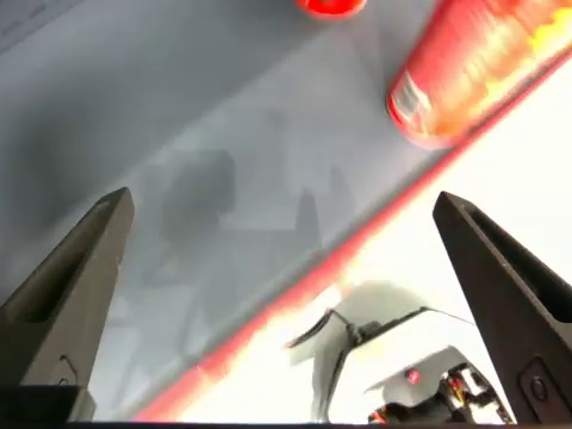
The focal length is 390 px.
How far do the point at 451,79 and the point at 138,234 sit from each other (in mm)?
234

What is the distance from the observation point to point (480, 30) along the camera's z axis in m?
0.211

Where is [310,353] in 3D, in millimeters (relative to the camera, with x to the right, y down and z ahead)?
(17, 98, 277)

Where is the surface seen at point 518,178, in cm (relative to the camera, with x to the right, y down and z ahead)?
(18.3, -2.8, 32.3)

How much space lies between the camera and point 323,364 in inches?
10.92

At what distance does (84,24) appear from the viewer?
334 mm

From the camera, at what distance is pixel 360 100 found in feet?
1.052

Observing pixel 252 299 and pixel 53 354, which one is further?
pixel 252 299

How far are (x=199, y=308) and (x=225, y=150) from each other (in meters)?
0.121

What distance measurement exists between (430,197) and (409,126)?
56 mm

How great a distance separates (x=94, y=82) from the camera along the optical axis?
1.048 ft

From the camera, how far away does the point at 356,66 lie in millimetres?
329

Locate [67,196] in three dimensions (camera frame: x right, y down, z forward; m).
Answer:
(-0.169, -0.014, 0.292)

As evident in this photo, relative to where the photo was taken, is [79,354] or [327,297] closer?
[79,354]

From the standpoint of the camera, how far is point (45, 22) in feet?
1.076

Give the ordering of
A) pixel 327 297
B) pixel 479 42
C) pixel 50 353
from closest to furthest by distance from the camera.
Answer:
pixel 50 353 < pixel 479 42 < pixel 327 297

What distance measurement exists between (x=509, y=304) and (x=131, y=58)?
33.3cm

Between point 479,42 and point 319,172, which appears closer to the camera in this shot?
point 479,42

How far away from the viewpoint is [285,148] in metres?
0.307

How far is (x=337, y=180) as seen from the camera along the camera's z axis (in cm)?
30.0

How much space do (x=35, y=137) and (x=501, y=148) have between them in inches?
14.62

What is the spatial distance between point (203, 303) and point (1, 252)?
15.9cm

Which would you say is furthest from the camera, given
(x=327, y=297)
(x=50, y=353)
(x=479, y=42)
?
(x=327, y=297)
